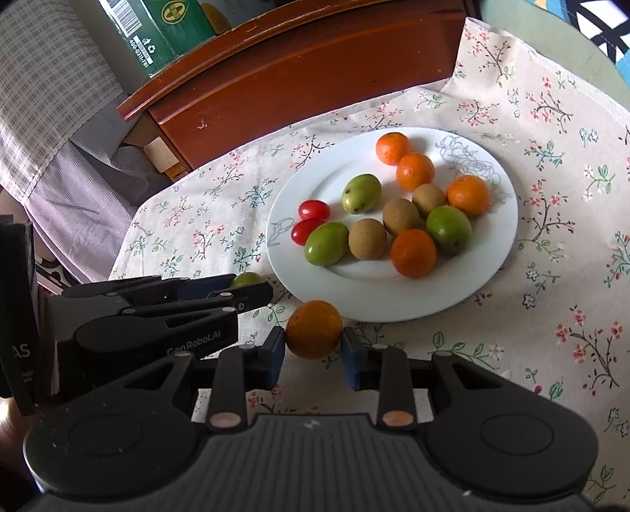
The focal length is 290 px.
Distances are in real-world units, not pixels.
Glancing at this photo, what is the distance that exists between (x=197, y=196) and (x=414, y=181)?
11.52 inches

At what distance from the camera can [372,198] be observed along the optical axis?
221 millimetres

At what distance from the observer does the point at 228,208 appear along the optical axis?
1.069 ft

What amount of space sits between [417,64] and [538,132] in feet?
0.551

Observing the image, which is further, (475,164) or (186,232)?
(186,232)

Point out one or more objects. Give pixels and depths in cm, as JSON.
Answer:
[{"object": "green box", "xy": [165, 32], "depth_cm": 22.8}, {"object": "white plate", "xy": [492, 260], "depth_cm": 16.0}]

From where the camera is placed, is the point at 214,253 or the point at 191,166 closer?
the point at 214,253

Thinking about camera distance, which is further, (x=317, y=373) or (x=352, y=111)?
(x=352, y=111)

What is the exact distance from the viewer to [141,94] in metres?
0.287

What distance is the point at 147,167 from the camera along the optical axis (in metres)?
0.532

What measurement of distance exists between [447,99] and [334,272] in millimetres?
253

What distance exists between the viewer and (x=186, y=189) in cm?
40.3

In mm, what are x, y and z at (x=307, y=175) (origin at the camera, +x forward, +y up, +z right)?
(280, 88, -4)

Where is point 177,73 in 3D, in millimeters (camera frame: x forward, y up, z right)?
(272, 231, -161)

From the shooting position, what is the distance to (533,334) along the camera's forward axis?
134mm

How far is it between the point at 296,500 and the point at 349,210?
0.209 metres

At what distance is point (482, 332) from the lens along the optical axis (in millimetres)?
150

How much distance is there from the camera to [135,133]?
1.718 ft
